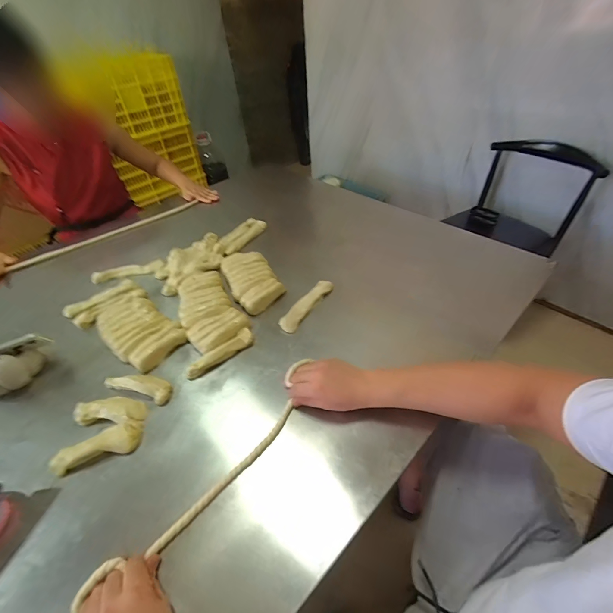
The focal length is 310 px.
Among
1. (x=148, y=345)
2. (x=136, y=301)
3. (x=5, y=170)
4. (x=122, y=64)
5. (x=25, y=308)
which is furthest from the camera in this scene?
(x=122, y=64)

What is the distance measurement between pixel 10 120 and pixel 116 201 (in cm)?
36.4

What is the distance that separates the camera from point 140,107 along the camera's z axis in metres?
1.76

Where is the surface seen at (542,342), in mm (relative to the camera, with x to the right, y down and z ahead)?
(948, 144, 1233)

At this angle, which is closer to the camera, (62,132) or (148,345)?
(148,345)

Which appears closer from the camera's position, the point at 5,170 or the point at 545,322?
the point at 5,170

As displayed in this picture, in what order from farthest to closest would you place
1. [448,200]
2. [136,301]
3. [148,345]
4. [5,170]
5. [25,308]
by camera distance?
[448,200] → [5,170] → [25,308] → [136,301] → [148,345]

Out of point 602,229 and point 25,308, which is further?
point 602,229

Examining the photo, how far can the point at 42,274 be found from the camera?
38.99 inches

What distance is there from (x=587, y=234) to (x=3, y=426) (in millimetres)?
1702

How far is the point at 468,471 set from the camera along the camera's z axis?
1.727ft

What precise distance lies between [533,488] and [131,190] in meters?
2.38

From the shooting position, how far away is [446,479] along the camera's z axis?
1.761ft

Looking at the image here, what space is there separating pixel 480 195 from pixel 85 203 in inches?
63.72

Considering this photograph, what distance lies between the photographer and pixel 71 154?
3.599 feet

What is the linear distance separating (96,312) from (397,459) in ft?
2.46

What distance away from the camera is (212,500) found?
452mm

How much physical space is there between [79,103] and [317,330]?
1117mm

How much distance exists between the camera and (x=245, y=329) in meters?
0.67

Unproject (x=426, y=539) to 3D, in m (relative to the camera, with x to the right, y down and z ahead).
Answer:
(0.192, 0.374, 0.494)

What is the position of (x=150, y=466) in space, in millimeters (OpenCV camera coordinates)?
(-250, 256, 493)

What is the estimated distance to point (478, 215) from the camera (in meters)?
1.18

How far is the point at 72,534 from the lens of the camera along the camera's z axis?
0.44 meters
